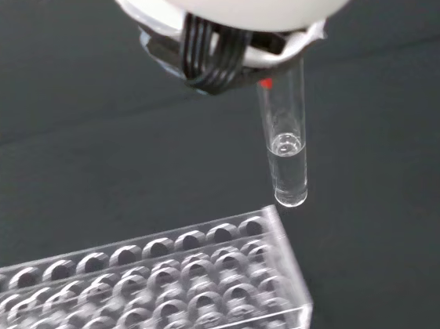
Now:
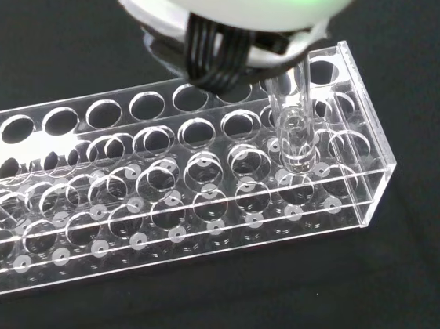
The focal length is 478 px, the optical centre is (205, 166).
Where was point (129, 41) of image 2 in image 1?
[111, 188]
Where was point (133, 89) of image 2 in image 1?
[117, 244]
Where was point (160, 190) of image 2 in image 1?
[138, 323]
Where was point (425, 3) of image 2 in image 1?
[342, 155]
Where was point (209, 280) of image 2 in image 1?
out of view
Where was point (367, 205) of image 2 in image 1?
out of view
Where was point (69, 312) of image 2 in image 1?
out of view
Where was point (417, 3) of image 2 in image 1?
[336, 155]
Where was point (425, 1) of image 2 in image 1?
[342, 154]
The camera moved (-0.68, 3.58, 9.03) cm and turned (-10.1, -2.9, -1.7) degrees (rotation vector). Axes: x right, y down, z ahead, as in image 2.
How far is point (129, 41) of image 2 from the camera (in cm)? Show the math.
In image 1: (111, 188)
Lens distortion: small
Without the rotation = (111, 188) rotated by (10.1, 2.9, 1.7) degrees = (136, 101)
Parallax in y = 101 - 41 = 60 px
Pixels from centre = 101 - 166 = -65 px
Depth = (focal length · move down - pixels from centre · move ahead) / parallax = (478 · 3.58 - (-65) · 9.03) / 60 = (1711.24 - (-586.95)) / 60 = 2298.19 / 60 = 38.3 cm
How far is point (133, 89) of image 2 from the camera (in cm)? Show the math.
In image 1: (117, 244)
Lens distortion: small
Without the rotation = (117, 244) rotated by (10.1, 2.9, 1.7) degrees = (142, 157)
Parallax in y = 157 - 89 = 68 px
Pixels from centre = 157 - 166 = -9 px
Depth = (focal length · move down - pixels from centre · move ahead) / parallax = (478 · 3.58 - (-9) · 9.03) / 68 = (1711.24 - (-81.27)) / 68 = 1792.51 / 68 = 26.4 cm
